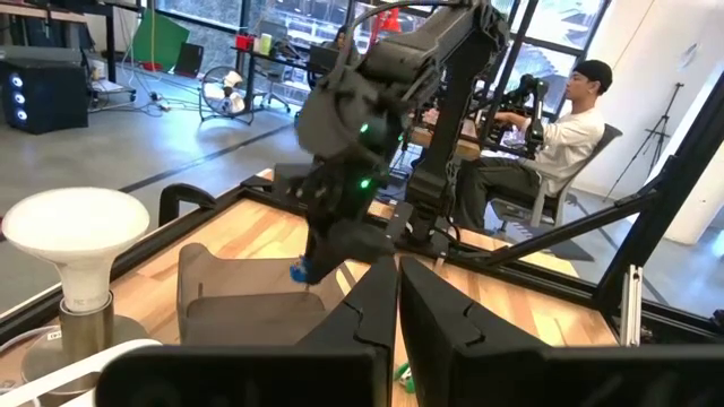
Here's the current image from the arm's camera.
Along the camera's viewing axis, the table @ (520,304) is 0.64 m out.
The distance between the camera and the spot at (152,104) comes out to 4.00 m.
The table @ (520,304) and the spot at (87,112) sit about 3.80 m from each other.
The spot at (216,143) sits 3.51 m from the camera.
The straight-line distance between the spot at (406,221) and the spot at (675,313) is 0.54 m.
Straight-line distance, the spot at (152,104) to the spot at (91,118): 0.74 m.
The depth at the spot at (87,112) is 3.15 m.
